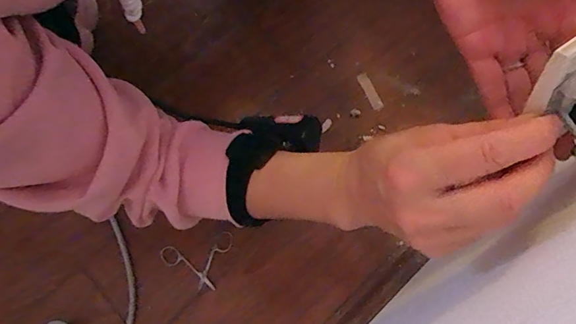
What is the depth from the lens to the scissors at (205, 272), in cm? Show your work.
Opposite edges: (161, 250), (229, 249)
Actual size parallel to the image plane: about 8.3 cm
Size in the image = sqrt((229 - 161)^2 + (250 - 249)^2) = 68 px
Focal length: about 430 px
Distance = focal length * actual size / size in the image = 430 * 8.3 / 68 = 52.5 cm
